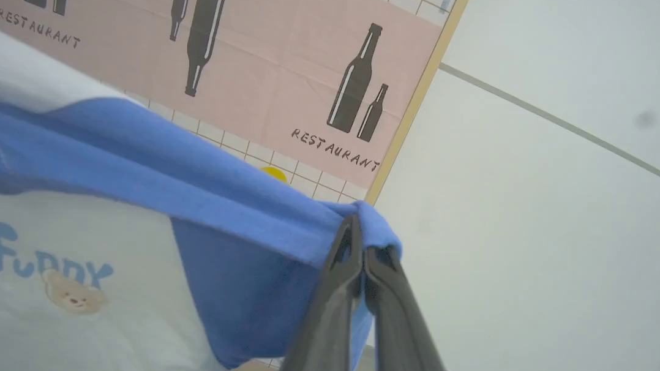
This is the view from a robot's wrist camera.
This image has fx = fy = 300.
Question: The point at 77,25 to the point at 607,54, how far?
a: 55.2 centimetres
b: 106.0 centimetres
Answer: b

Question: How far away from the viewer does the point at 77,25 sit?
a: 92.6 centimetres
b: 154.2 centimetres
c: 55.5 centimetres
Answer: c

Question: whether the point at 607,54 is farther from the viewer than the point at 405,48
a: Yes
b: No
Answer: a

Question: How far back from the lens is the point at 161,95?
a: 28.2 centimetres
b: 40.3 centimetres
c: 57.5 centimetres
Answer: c

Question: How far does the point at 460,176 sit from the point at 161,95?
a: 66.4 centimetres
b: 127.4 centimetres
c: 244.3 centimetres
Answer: a

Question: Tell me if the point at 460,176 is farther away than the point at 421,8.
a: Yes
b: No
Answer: a

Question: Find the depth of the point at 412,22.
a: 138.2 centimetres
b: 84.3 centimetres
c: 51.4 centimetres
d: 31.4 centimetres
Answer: c

